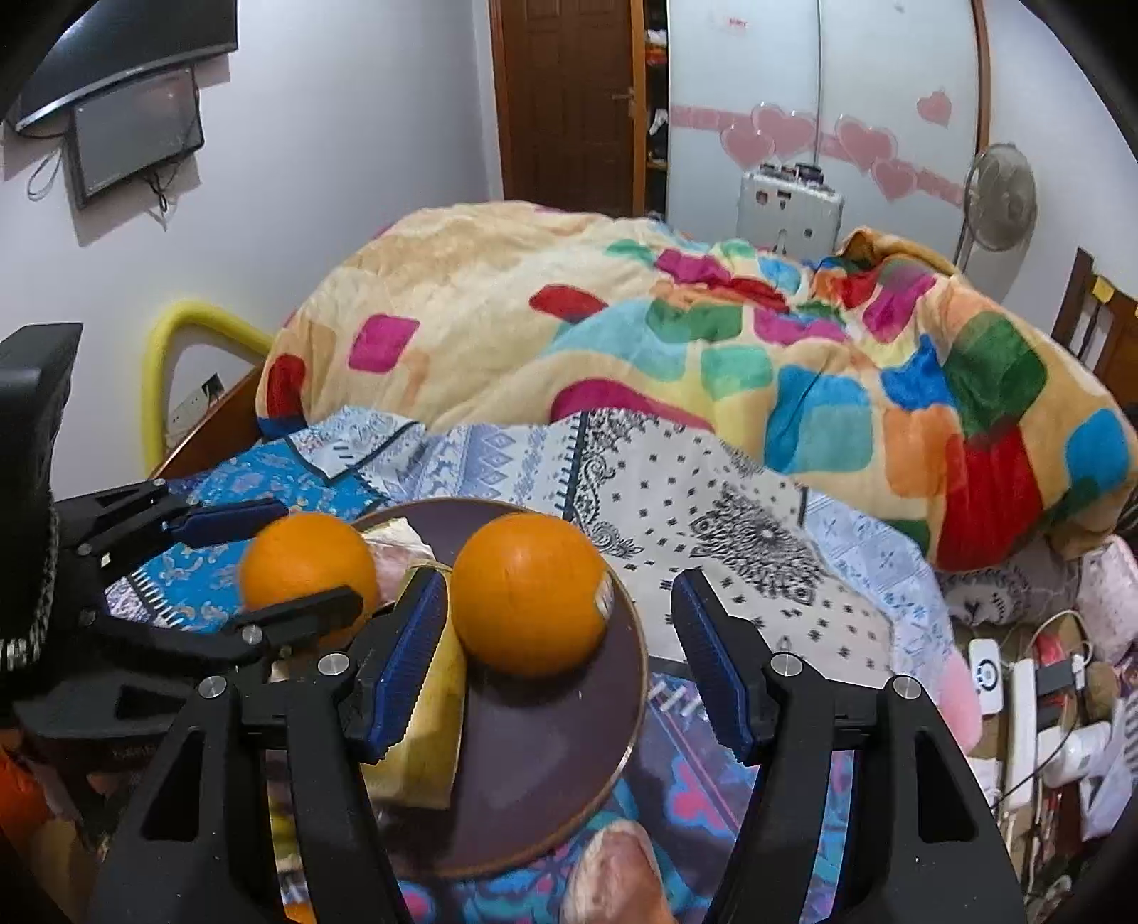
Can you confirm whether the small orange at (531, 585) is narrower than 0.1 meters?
yes
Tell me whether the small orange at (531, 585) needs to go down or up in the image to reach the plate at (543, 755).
down
